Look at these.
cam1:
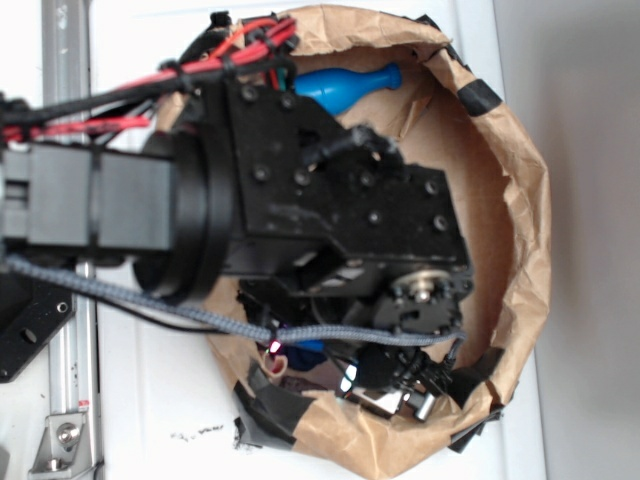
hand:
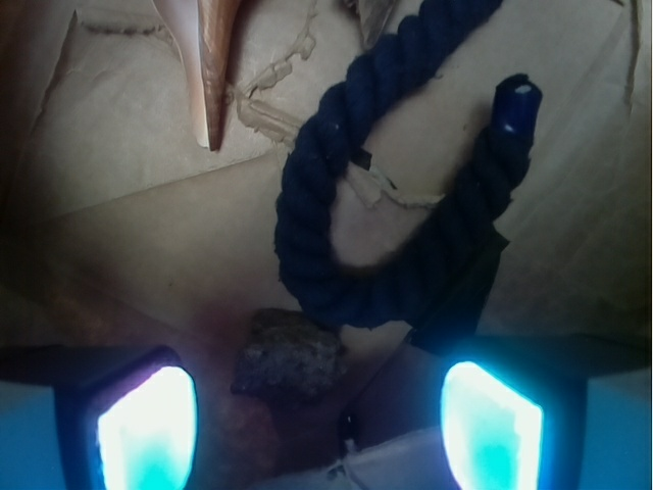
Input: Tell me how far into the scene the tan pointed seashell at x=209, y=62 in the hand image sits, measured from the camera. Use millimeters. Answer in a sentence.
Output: The depth is 93 mm.
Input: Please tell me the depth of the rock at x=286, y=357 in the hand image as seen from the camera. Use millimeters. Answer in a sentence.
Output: I'd estimate 110 mm.
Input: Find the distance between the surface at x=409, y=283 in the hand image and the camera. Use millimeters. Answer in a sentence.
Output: Its depth is about 107 mm.
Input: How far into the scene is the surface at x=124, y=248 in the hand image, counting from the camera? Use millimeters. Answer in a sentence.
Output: It's roughly 120 mm from the lens.
